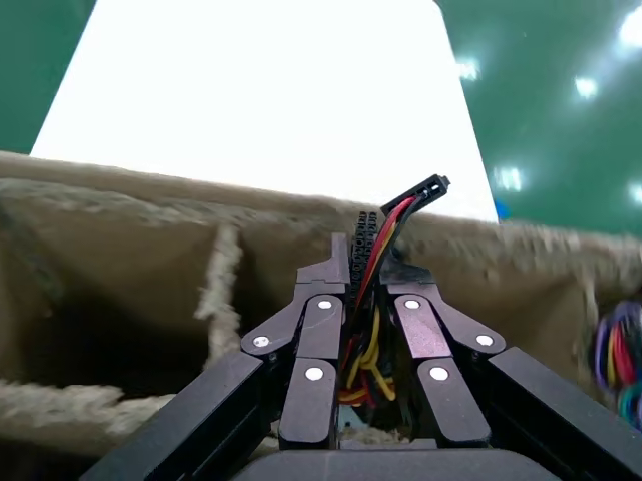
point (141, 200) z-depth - 21.2 cm
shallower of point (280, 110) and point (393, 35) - Point (280, 110)
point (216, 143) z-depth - 56.0 cm
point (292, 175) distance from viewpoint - 55.7 cm
